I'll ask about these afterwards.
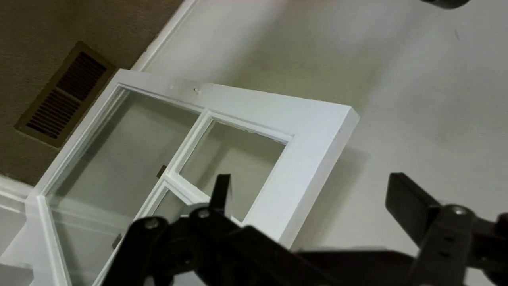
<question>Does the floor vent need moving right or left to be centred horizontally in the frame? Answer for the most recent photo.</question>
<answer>right</answer>
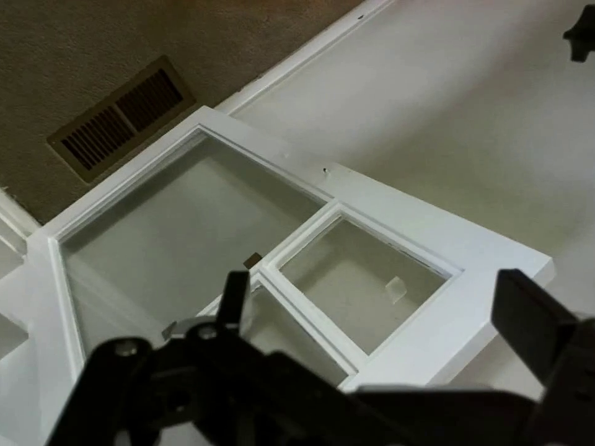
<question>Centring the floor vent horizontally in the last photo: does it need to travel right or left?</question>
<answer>right</answer>
